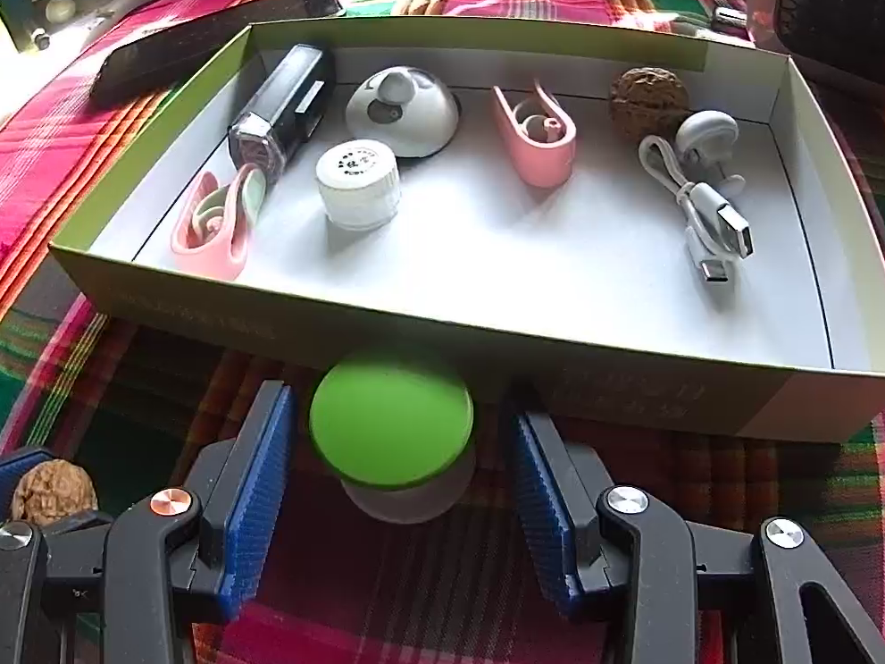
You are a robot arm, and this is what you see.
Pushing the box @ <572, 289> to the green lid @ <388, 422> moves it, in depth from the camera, closer
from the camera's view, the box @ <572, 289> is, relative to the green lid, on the right.
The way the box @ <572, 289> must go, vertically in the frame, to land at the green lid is down.
